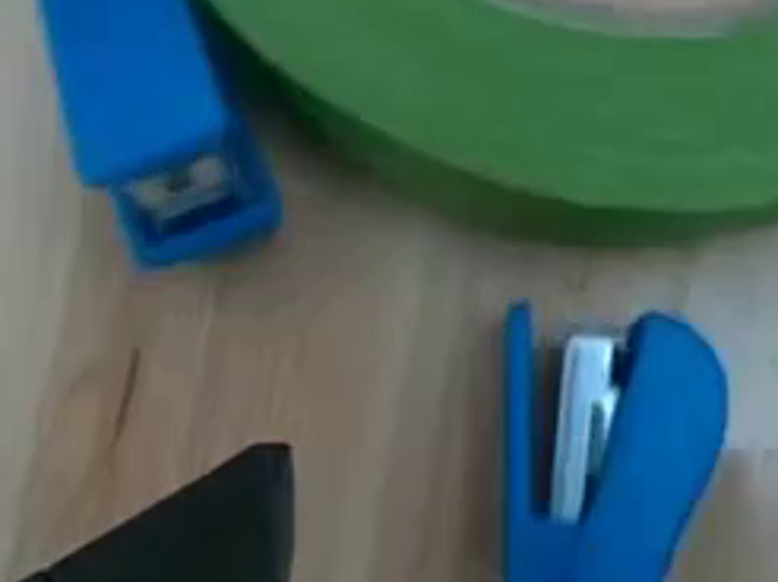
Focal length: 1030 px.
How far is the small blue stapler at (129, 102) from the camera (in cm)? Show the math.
True span ≈ 1.7 cm
Edges: (67, 130), (218, 64)
Span in the image = sqrt((218 - 67)^2 + (130 - 64)^2) = 165 px
Distance = focal length * true span / span in the image = 1030 * 1.7 / 165 = 10.6 cm
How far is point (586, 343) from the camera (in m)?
0.12
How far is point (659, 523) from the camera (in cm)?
11.1
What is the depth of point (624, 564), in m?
0.11
